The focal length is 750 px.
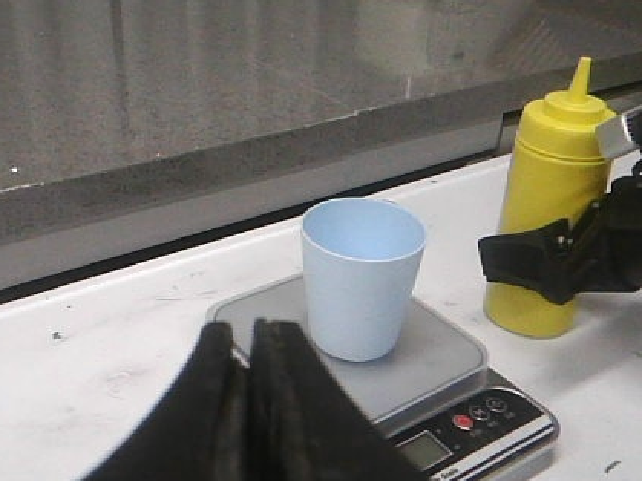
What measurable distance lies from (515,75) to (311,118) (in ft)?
0.855

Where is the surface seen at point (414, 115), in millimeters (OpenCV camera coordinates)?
(92, -123, 747)

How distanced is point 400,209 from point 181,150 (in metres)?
0.215

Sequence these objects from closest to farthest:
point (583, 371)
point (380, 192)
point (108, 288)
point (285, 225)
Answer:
point (583, 371), point (108, 288), point (285, 225), point (380, 192)

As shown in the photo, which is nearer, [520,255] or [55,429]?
[55,429]

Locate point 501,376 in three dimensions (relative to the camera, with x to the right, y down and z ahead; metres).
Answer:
(0.116, 0.088, 0.507)

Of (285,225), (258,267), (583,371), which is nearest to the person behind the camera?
(583,371)

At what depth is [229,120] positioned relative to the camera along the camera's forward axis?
0.669 meters

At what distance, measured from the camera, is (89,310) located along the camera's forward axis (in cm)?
57.2

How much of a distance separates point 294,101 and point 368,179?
11.2 cm

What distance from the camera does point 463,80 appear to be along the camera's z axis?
79.8 centimetres

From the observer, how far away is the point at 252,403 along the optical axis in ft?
0.362

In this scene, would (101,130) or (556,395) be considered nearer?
(556,395)

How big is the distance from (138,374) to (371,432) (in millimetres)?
451

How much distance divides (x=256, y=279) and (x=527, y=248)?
0.728 ft

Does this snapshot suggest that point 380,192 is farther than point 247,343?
Yes

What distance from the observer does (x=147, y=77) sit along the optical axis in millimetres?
762

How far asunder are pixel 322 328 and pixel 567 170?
0.193 m

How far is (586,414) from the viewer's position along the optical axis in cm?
51.1

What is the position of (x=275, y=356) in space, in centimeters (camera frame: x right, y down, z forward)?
(-0.7, 1.7, 10.9)

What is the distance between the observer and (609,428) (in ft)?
1.645

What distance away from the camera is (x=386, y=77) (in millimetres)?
797

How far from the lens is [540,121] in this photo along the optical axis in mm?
507
